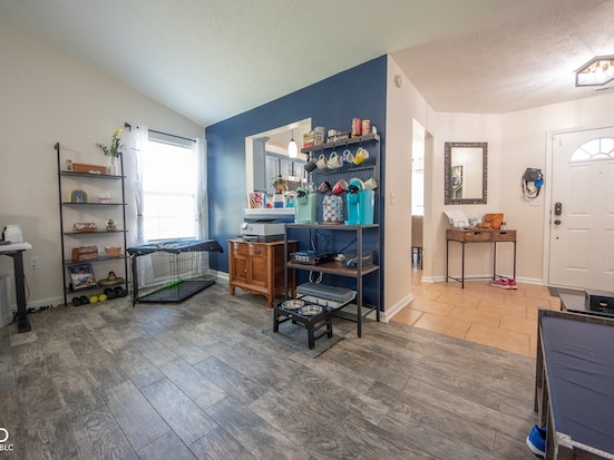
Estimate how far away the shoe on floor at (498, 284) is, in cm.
368.5
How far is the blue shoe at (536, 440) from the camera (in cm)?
102.2
